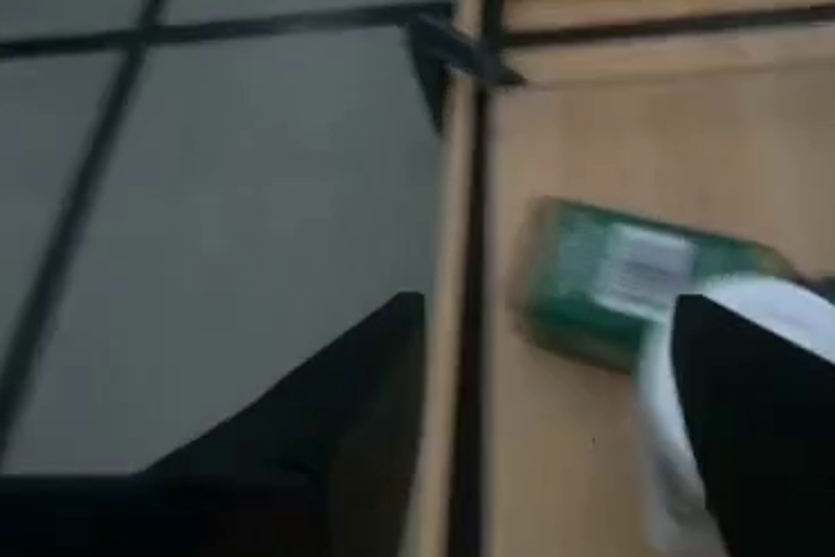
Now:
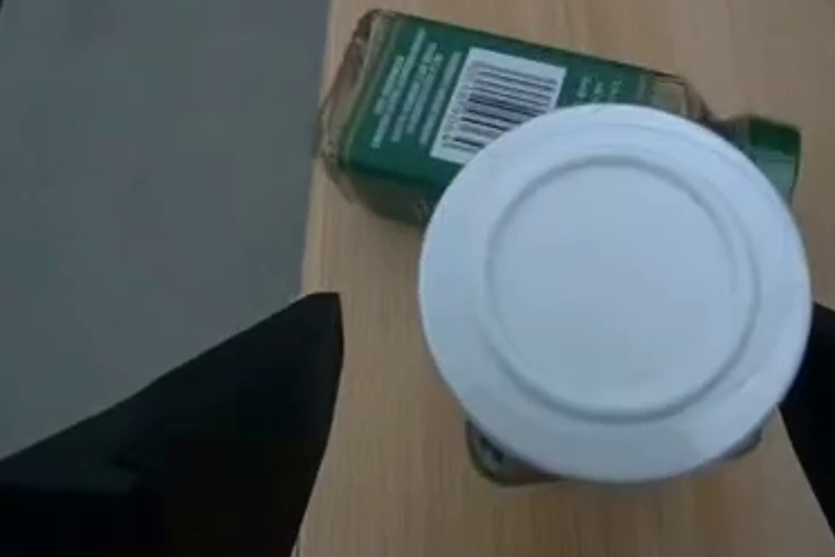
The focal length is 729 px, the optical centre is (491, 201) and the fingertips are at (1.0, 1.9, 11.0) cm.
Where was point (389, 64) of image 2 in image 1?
[558, 237]
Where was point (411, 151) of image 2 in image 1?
[579, 300]
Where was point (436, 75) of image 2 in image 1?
[597, 246]
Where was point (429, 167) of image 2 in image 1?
[594, 313]
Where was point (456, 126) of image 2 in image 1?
[614, 283]
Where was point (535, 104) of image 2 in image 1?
[670, 266]
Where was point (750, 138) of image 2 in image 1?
out of view
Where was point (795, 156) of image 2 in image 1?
out of view
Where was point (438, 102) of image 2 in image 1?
[599, 265]
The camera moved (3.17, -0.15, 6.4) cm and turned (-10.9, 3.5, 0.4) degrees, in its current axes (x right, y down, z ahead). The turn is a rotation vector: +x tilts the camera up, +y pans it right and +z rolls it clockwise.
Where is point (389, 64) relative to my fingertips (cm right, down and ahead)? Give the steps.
In image 1: (558, 237)
Lens distortion: small
Without the rotation = (558, 237) rotated by (10.9, -3.5, -0.4) degrees = (513, 97)
Parallax in x = 513 - 389 = 124 px
Pixels from centre = 513 - 491 = 22 px
Depth = (focal length * move right - pixels from centre * move ahead) / parallax = (729 * 3.17 - 22 * 6.4) / 124 = (2310.93 - 140.8) / 124 = 2170.13 / 124 = 17.5 cm
Right of the camera = (x - centre x) * depth / focal length = (389 - 491) * 17.5 / 729 = -2.4 cm
Down from the camera = (y - centre y) * depth / focal length = (64 - 201) * 17.5 / 729 = -3.3 cm
From the fingertips = (right, down, depth) - fingertips = (-2.4, -3.3, 17.5) - (1.0, 1.9, 11.0) = (-3.4, -5.2, 6.5) cm
Would the fingertips close on that exact spot? no
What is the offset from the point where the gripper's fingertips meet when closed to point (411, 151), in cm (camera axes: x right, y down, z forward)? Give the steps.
In image 1: (579, 300)
Lens distortion: small
Without the rotation = (579, 300) rotated by (10.9, -3.5, -0.4) degrees = (534, 160)
Parallax in x = 534 - 411 = 123 px
Pixels from centre = 534 - 491 = 43 px
Depth = (focal length * move right - pixels from centre * move ahead) / parallax = (729 * 3.17 - 43 * 6.4) / 123 = (2310.93 - 275.2) / 123 = 2035.73 / 123 = 16.6 cm
Right of the camera = (x - centre x) * depth / focal length = (411 - 491) * 16.6 / 729 = -1.8 cm
Down from the camera = (y - centre y) * depth / focal length = (151 - 201) * 16.6 / 729 = -1.1 cm
From the fingertips = (right, down, depth) - fingertips = (-1.8, -1.1, 16.6) - (1.0, 1.9, 11.0) = (-2.8, -3.0, 5.6) cm
Would the fingertips close on that exact spot? no
